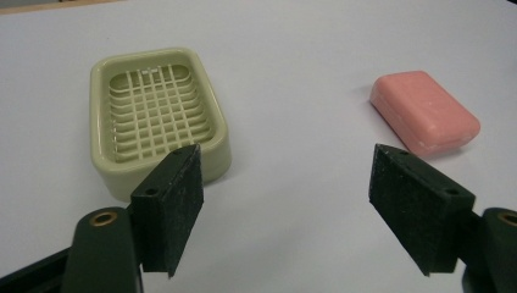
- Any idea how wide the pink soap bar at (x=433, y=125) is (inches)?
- I'd say 3.1 in.
